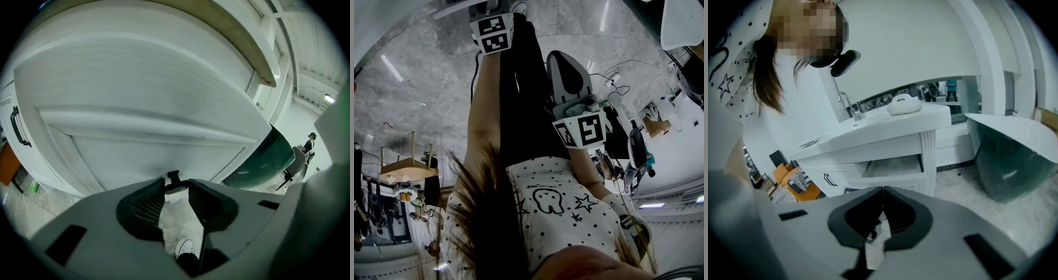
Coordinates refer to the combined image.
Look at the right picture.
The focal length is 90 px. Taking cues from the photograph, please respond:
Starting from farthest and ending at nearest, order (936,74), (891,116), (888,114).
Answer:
1. (936,74)
2. (888,114)
3. (891,116)

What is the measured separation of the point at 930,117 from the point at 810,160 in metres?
0.67

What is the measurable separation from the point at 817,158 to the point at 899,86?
0.86 m

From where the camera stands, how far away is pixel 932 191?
0.34m

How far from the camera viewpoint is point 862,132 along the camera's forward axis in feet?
0.79

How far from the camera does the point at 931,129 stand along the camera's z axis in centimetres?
19.5

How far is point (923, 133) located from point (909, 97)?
0.22 m

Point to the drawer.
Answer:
(892, 167)

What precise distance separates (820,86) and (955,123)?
155.8 cm

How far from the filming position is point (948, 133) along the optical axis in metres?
0.74

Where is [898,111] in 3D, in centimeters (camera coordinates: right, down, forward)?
(7.1, -13.7, 39.0)

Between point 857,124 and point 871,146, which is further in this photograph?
point 857,124

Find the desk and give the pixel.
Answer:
(888, 125)

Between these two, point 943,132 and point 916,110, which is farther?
point 943,132

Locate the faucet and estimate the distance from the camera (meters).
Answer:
[855,114], 0.673 meters

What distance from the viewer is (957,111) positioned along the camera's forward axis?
113.7 cm

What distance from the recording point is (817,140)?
64.9 cm

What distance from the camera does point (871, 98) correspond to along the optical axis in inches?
34.50

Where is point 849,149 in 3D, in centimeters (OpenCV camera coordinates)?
(-13.4, 3.8, 33.1)

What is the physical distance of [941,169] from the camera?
841mm
